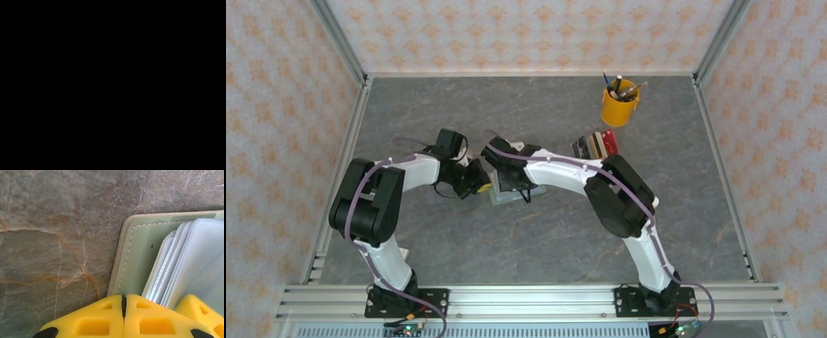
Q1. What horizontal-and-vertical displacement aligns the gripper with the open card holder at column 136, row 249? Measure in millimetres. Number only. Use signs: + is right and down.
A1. 5, -26

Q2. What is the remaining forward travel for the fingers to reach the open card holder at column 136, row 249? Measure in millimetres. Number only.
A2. 5

